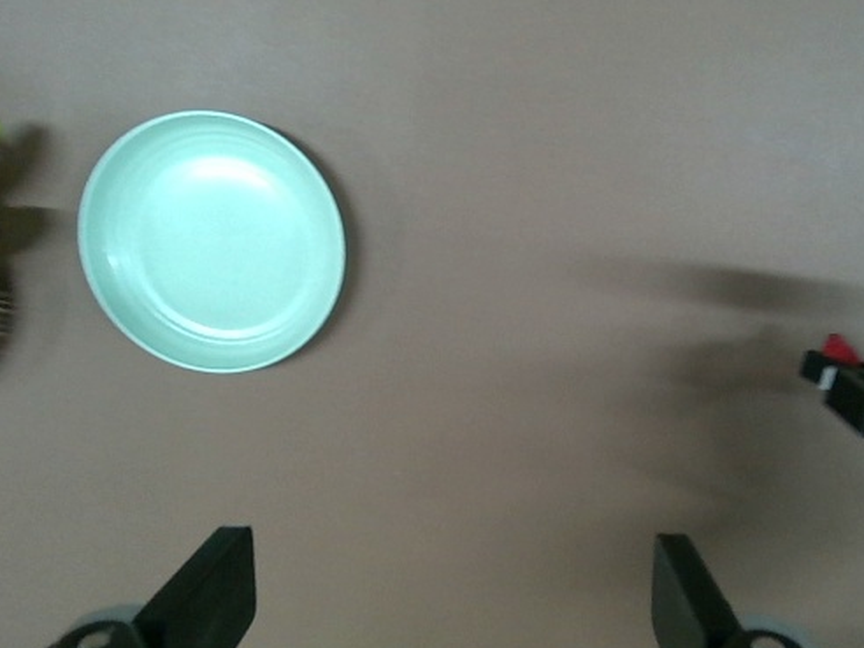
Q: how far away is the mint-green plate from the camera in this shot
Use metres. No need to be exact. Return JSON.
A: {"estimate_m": 0.53}
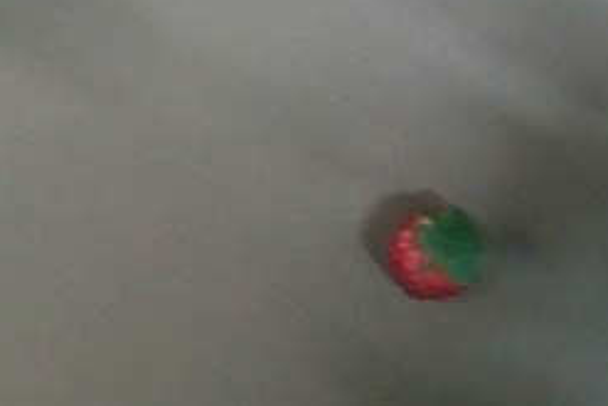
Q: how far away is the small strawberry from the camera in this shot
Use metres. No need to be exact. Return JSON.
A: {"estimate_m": 0.32}
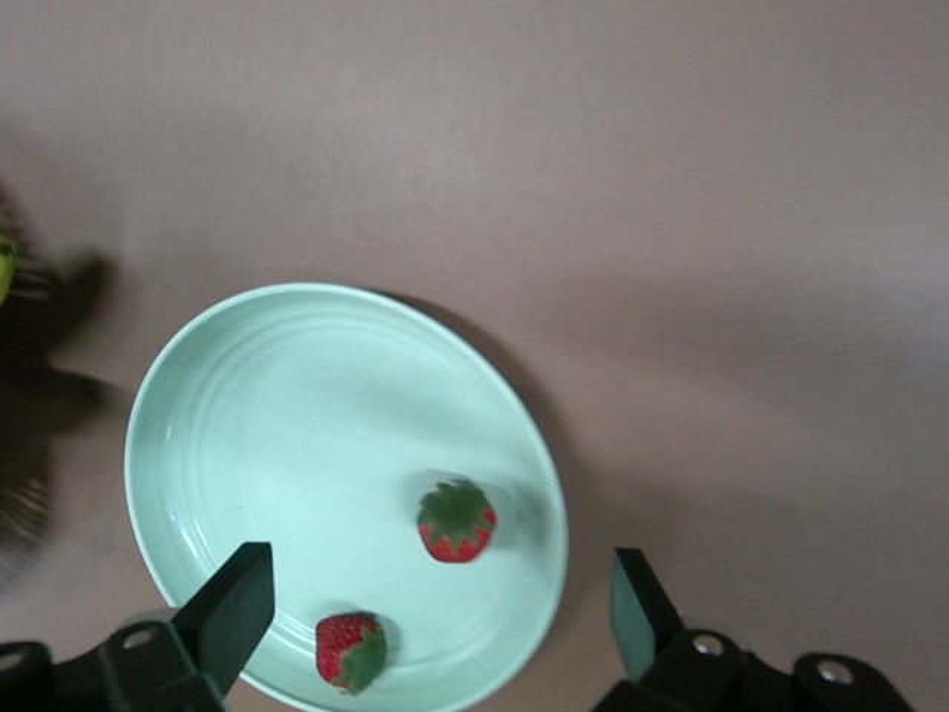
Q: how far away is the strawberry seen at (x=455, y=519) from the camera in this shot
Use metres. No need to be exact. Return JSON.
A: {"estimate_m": 0.22}
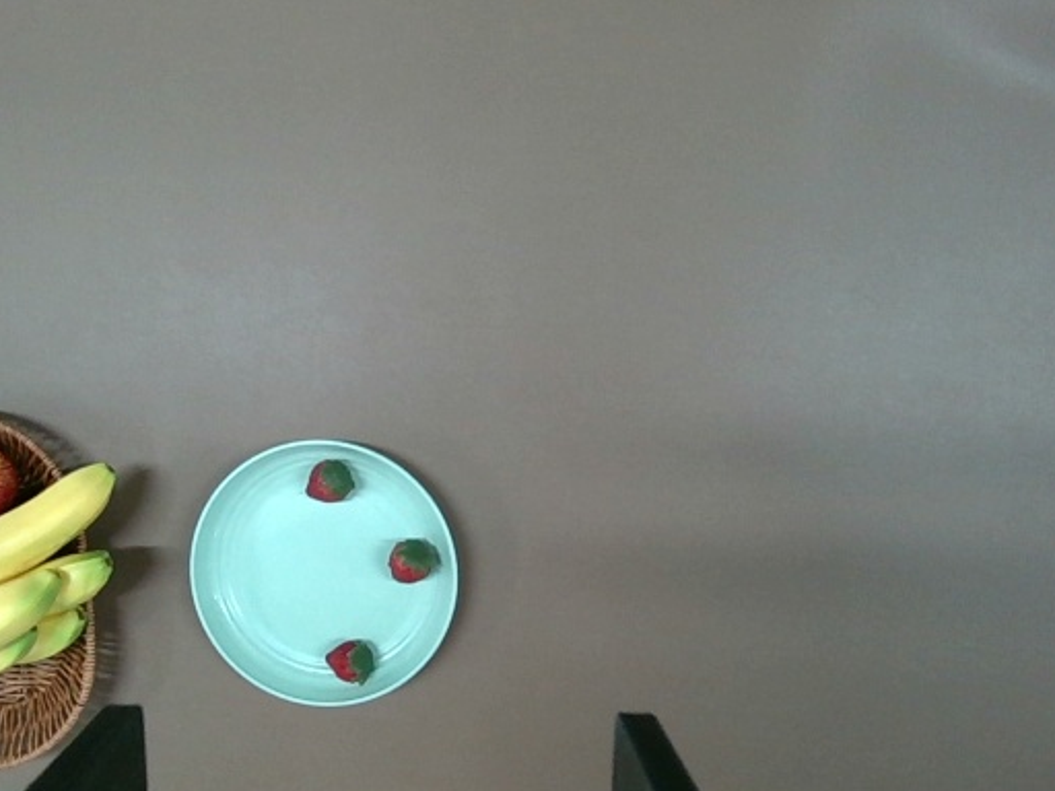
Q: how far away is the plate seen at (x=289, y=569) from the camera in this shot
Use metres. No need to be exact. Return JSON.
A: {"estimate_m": 0.61}
